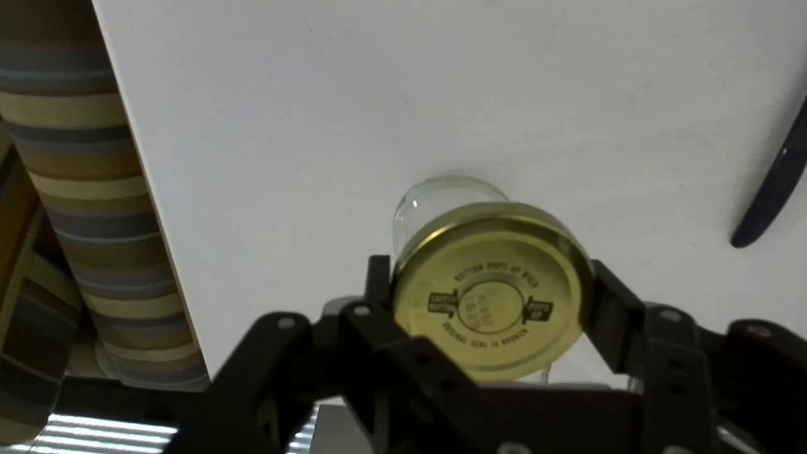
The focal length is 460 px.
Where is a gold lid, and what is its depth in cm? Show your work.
Location: (494, 275)
Edge pixels: (419, 231), (574, 341)
Span in the image = √((574 − 419)² + (341 − 231)²) = 190 px
Physical span ≈ 6.5 cm
Depth = focal length × physical span ÷ span in the image = 460 × 6.5 ÷ 190 = 15.7 cm
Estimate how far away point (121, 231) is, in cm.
41.8
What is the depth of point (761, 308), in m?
0.361
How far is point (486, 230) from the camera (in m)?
0.141
